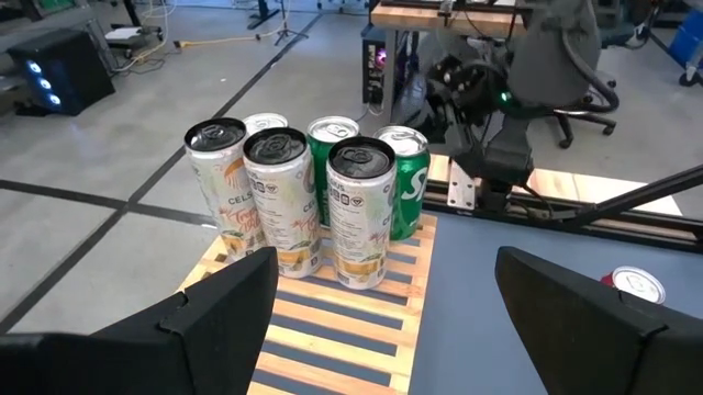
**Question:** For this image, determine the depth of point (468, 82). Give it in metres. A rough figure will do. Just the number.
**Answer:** 0.35

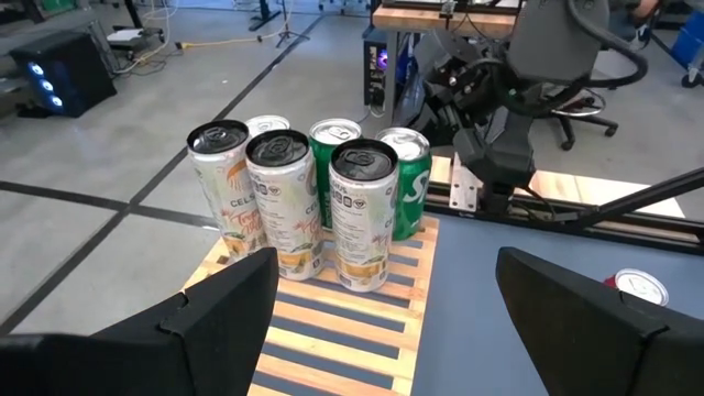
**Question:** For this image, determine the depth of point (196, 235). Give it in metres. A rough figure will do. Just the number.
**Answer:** 1.67

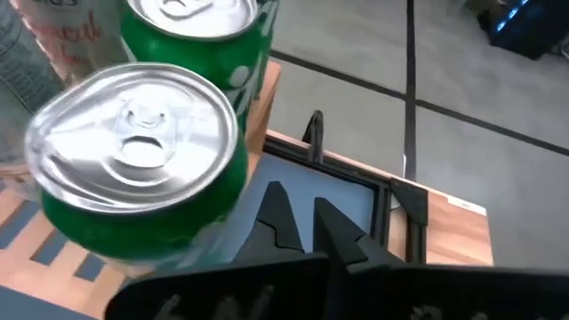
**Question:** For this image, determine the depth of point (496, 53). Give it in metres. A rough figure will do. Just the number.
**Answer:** 2.32

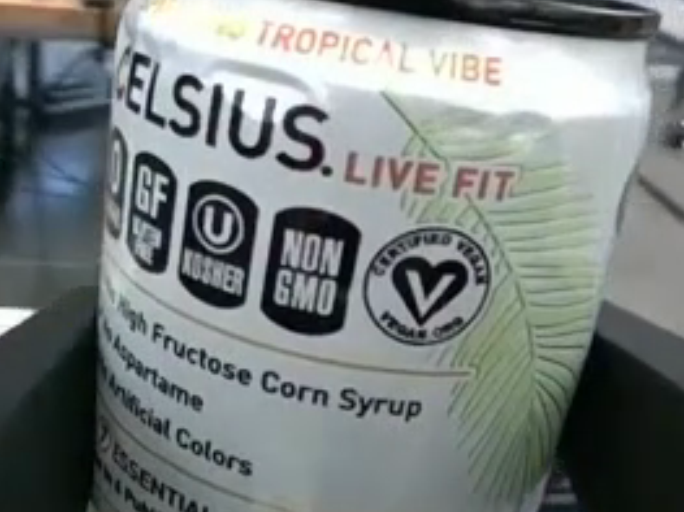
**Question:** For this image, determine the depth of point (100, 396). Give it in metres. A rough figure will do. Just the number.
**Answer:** 0.09

